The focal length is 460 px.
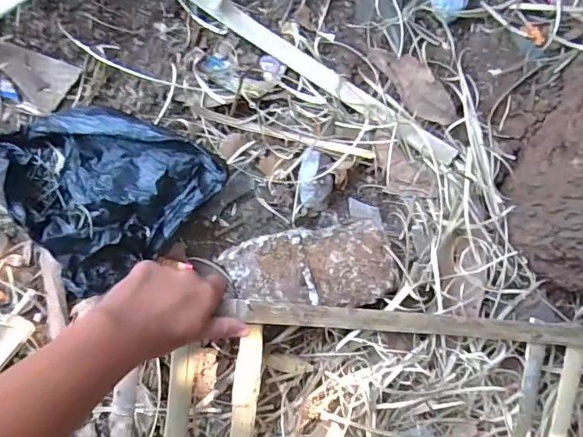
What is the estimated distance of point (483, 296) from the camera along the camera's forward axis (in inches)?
19.70

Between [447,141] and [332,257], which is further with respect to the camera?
[447,141]

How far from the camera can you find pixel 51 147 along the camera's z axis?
1.661 ft

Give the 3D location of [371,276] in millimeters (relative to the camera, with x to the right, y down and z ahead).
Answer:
(80, 59, 463)

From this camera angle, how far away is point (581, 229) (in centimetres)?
40.1

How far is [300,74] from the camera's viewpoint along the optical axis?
21.11 inches

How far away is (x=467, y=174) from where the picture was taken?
1.602 feet

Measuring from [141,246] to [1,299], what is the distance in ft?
0.489

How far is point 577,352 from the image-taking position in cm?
49.6

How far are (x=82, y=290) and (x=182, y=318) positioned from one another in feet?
0.404

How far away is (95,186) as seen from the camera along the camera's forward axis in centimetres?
48.1

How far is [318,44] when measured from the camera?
0.546m

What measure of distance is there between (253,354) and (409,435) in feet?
0.638

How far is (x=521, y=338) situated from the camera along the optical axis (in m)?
0.479

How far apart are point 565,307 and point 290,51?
0.439 metres

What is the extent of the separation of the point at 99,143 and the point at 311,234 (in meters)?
0.243

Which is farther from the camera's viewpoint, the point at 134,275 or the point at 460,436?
the point at 460,436

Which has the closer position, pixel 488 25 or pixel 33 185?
pixel 33 185

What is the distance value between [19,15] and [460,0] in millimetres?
503

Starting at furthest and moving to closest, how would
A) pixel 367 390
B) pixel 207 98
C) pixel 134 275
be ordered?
pixel 207 98, pixel 367 390, pixel 134 275

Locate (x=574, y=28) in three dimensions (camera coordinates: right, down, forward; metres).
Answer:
(0.333, -0.224, 0.536)

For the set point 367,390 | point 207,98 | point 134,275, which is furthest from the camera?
point 207,98

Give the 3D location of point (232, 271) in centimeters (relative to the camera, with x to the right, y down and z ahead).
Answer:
(-5.9, 5.3, 46.4)
